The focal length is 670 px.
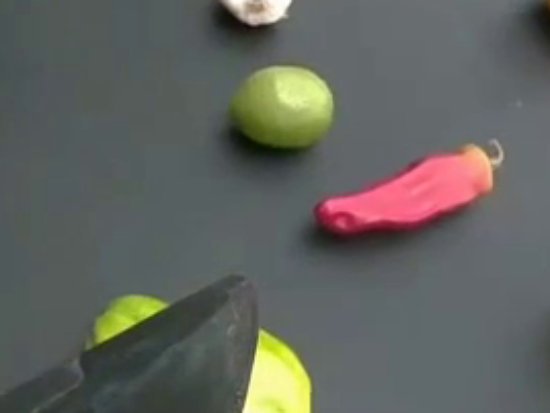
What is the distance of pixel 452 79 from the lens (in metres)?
0.484

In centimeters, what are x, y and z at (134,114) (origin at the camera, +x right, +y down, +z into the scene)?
(-7.8, -5.4, 40.5)

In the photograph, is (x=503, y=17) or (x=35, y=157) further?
(x=503, y=17)

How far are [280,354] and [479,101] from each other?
0.274 m

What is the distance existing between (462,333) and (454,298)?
2.2 cm

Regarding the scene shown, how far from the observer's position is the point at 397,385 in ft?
1.178

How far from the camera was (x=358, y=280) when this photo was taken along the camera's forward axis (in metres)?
0.385

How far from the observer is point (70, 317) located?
342mm

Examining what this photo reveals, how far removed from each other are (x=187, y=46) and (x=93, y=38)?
0.178ft

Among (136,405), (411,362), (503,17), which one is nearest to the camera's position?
(136,405)

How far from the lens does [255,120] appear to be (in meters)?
0.386

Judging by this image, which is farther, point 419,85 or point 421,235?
point 419,85

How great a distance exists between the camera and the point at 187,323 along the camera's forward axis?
0.087 metres

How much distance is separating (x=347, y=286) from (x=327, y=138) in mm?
102

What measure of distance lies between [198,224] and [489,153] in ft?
0.702

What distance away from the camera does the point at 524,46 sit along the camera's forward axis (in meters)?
0.524

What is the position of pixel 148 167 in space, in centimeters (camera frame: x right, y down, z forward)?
(-6.7, -2.2, 39.1)

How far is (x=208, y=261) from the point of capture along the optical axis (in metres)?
0.371

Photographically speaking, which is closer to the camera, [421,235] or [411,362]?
[411,362]

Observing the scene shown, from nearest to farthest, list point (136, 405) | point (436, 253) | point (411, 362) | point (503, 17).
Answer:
1. point (136, 405)
2. point (411, 362)
3. point (436, 253)
4. point (503, 17)

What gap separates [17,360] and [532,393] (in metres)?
0.272

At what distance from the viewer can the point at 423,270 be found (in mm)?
398

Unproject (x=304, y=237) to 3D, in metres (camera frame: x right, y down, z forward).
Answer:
(0.019, 0.018, 0.391)
